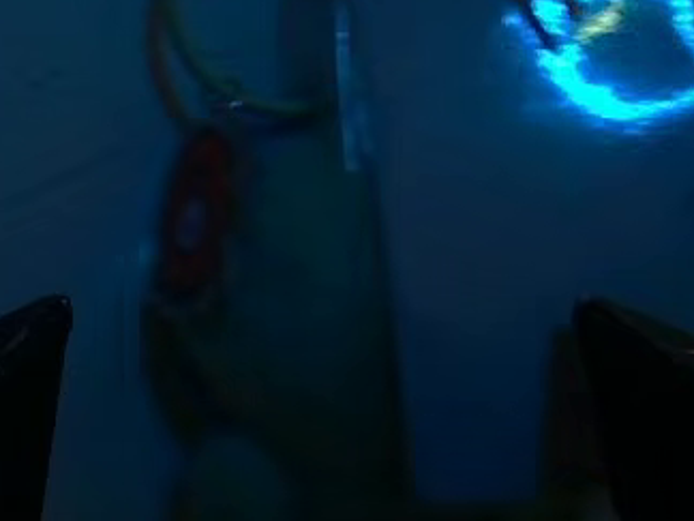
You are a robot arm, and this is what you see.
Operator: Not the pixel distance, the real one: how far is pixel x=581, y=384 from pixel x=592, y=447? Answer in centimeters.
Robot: 0.8 centimeters
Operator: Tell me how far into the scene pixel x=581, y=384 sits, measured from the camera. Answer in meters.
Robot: 0.110 meters
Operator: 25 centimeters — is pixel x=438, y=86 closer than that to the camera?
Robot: Yes
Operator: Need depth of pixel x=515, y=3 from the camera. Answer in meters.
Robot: 0.118 meters
